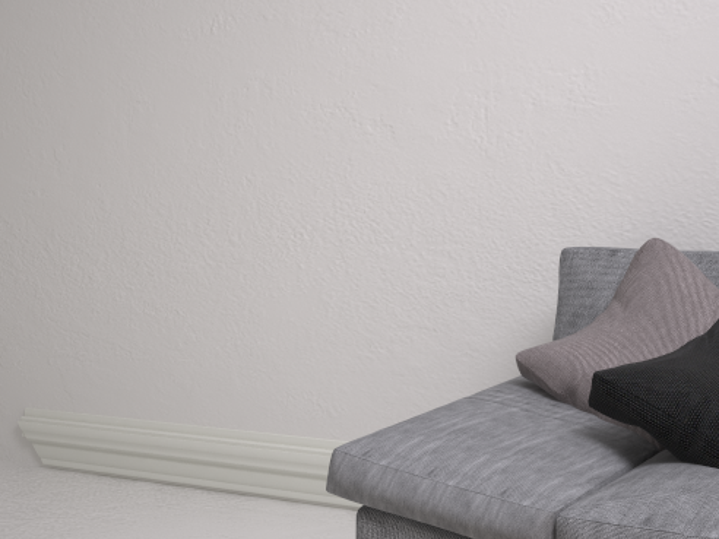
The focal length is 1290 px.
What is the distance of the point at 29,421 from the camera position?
4.21 m

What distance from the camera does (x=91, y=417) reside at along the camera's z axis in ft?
13.4

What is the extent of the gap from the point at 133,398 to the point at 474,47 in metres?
1.56

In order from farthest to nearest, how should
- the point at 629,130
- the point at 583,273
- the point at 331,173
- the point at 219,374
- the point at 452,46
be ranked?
the point at 219,374
the point at 331,173
the point at 452,46
the point at 629,130
the point at 583,273

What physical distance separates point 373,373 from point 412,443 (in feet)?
4.27

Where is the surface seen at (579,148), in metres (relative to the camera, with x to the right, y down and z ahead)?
(0.53, -0.29, 3.11)

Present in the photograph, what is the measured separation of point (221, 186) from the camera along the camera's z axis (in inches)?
146

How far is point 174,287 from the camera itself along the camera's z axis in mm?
3854

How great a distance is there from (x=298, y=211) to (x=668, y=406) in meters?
1.63

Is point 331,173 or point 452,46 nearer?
point 452,46

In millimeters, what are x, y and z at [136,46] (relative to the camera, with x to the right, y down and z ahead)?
(-653, -656, 3831)

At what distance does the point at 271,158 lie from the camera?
11.8 ft

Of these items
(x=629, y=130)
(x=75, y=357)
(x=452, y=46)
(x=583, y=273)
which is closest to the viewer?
(x=583, y=273)

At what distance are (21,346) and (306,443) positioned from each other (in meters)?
1.15

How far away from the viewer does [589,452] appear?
2.23 metres

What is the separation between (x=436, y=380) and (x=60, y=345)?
1.37 m

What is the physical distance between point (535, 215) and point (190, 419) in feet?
4.27

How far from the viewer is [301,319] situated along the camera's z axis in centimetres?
361

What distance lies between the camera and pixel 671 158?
9.80 ft

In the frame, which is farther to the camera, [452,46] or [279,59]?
[279,59]

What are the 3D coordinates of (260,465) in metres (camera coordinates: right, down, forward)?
(-0.28, 0.56, 3.71)

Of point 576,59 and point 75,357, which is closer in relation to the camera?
point 576,59

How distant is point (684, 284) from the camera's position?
8.31 ft
